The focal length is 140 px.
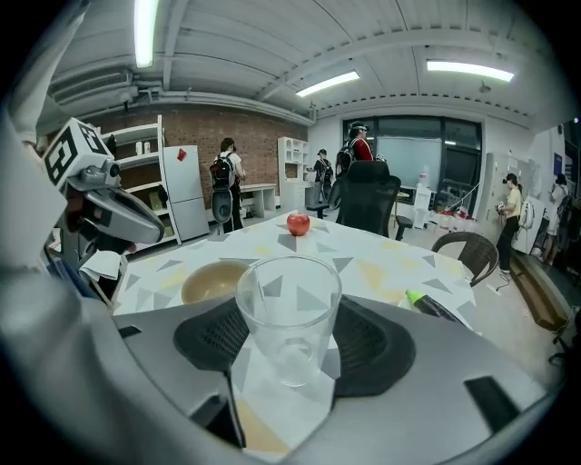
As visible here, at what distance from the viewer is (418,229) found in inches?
88.04

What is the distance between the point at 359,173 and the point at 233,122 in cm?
300.9

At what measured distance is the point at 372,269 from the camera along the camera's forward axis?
0.286 m

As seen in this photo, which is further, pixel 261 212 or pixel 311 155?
pixel 311 155

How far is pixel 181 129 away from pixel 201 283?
3.208 metres

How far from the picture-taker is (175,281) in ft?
0.784

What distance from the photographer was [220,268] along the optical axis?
0.761ft

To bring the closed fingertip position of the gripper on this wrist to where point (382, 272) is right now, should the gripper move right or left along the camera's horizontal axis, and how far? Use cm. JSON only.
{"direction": "right", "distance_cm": 21.3}

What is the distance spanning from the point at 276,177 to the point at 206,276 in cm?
376.0

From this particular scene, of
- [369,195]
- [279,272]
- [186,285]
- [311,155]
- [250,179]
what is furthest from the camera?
[311,155]

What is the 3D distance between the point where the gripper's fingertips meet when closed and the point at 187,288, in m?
0.176

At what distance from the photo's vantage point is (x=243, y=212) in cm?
277.5

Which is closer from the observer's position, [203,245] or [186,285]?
[186,285]

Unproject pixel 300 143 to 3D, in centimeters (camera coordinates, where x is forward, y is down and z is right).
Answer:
(356.4, -241.2, 21.9)

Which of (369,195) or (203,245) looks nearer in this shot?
(203,245)

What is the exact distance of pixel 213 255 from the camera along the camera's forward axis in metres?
0.347

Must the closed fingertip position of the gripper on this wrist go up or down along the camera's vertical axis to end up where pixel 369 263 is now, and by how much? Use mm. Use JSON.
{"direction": "down", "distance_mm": 36}

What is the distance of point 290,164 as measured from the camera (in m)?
3.741

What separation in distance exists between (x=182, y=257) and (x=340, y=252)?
0.450 metres

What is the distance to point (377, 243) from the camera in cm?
39.2

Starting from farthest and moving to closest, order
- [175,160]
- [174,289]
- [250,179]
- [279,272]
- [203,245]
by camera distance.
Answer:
[250,179] → [175,160] → [203,245] → [174,289] → [279,272]

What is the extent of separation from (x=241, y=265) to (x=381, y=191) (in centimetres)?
113.9

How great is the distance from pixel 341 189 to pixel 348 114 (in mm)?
3398

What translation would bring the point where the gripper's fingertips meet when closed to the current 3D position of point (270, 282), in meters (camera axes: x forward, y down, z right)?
(-0.005, -0.010, -0.009)

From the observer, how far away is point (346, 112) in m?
2.880

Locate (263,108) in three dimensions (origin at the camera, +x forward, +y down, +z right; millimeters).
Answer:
(2535, -2724, -654)

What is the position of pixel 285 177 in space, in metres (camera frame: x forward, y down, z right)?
(3.544, -1.336, -0.182)
